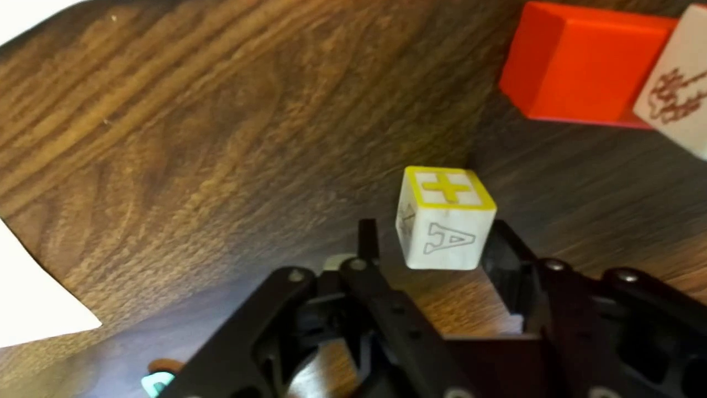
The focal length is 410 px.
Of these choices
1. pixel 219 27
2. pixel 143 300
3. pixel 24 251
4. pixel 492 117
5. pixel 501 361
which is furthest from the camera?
pixel 143 300

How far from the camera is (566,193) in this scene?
17.9cm

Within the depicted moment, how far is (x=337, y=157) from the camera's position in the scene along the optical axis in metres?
0.161

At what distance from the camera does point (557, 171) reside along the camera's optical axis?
171mm

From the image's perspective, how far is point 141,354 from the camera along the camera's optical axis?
229 mm

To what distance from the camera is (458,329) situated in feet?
0.765

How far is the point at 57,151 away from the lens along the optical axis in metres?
0.153

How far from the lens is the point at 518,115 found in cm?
15.5

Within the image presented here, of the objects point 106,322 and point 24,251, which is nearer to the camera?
point 24,251

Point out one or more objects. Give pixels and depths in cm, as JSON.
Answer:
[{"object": "red rectangular block", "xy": [596, 67], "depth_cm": 11.5}]

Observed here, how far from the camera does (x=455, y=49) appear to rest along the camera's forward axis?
139mm

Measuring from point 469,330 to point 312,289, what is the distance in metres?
0.151

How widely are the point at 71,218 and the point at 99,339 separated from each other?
85 mm

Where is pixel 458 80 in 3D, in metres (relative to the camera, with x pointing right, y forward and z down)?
(0.037, 0.146, -0.043)

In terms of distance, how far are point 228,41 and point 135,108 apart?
0.142 feet

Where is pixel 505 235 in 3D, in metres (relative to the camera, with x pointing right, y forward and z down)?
(0.054, 0.147, 0.013)

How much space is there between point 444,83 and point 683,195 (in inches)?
5.04

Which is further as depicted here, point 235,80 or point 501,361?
point 235,80
